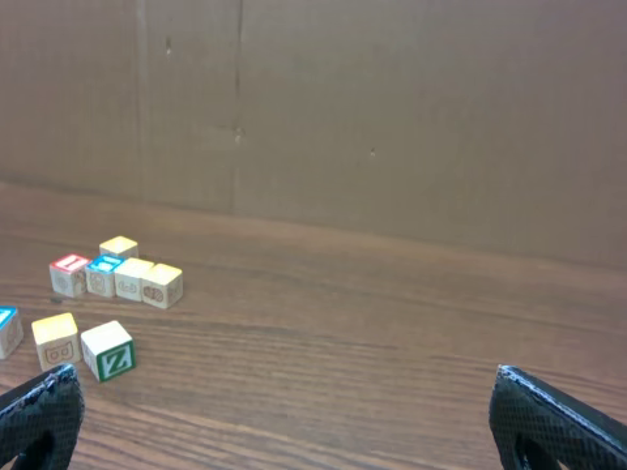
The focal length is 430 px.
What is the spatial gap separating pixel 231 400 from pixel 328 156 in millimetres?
371

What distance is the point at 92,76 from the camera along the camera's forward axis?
1.908 ft

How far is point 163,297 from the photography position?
1.333 feet

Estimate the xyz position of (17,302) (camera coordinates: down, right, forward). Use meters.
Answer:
(0.066, -0.290, 0.393)

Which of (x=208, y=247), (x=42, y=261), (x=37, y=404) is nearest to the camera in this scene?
(x=37, y=404)

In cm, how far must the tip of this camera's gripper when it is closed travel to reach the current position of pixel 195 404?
25.1

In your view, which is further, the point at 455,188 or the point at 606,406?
the point at 455,188

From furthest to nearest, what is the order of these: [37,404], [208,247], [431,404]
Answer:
[208,247], [431,404], [37,404]

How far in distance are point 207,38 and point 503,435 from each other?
57.5cm

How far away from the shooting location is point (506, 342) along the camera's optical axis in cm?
43.3

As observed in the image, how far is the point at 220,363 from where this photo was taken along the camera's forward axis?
0.354 meters

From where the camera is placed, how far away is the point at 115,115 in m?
0.602

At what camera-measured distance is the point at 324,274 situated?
51.0cm

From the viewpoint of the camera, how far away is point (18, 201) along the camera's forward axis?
597mm

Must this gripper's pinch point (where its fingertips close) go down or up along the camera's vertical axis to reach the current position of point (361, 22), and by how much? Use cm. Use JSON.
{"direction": "up", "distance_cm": 29.5}

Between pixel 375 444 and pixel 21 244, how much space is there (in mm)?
462

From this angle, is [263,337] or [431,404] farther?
[263,337]

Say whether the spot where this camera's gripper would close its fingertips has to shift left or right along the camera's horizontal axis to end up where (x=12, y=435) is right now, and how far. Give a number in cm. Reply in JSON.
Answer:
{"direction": "left", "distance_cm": 4.4}

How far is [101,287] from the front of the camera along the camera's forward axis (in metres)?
0.414

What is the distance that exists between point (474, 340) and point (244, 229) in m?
0.328

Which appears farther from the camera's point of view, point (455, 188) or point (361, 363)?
point (455, 188)

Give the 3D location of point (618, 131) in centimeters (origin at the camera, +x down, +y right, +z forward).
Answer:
(-12.8, 37.4, 54.4)

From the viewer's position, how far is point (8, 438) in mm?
67

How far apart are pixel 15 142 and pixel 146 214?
0.855ft

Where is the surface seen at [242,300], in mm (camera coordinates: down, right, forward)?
(69, -75, 441)

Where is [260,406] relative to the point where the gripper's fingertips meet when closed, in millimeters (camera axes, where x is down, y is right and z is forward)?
(96, -34, 225)

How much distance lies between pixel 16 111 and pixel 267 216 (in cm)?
42.1
